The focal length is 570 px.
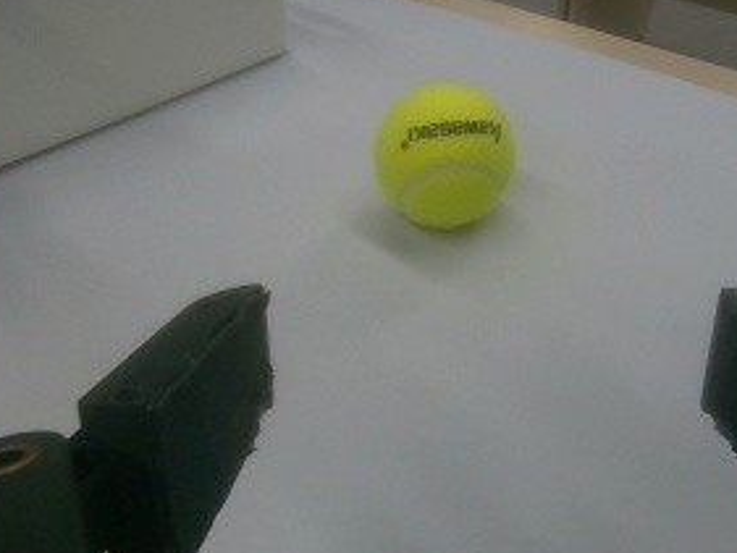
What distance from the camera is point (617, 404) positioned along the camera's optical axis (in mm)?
208

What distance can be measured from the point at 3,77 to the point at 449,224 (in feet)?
0.825

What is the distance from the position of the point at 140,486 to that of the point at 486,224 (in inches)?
9.64

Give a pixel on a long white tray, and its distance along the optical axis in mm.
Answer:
(64,56), 340 mm

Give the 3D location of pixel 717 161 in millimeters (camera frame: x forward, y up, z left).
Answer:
(317, 69, -208)

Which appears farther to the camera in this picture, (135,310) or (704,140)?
(704,140)

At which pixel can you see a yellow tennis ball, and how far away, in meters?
[444,155], 0.243 meters

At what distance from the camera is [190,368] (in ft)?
0.233

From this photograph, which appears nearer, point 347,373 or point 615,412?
point 615,412

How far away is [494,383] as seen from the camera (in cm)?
22.0

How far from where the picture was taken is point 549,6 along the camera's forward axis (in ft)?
7.551

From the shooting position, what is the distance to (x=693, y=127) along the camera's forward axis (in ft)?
1.135

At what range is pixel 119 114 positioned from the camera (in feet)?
1.241

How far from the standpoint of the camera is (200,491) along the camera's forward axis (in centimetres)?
7.3

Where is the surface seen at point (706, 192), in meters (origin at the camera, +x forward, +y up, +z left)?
(0.297, 0.047, -0.188)

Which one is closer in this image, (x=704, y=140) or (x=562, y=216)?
(x=562, y=216)

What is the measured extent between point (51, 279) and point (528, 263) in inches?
8.81

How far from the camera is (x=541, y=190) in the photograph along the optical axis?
0.308 metres

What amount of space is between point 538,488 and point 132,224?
23.6 centimetres
